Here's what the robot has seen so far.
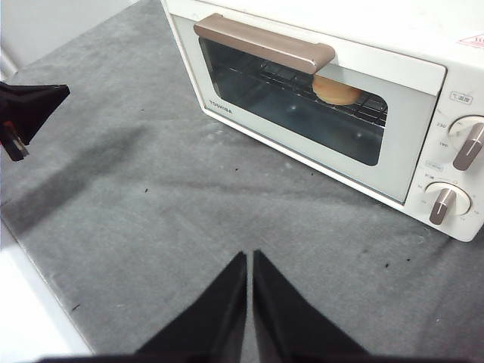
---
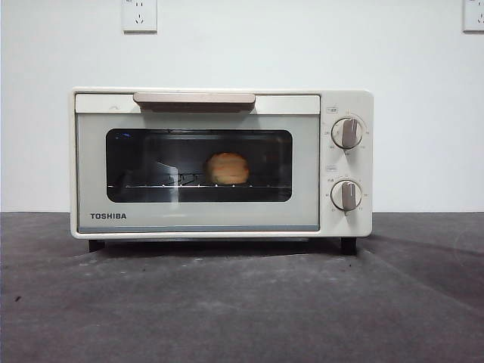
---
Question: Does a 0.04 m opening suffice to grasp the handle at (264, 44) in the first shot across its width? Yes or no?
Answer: Yes

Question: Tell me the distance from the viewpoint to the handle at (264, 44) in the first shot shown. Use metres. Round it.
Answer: ~0.28 m

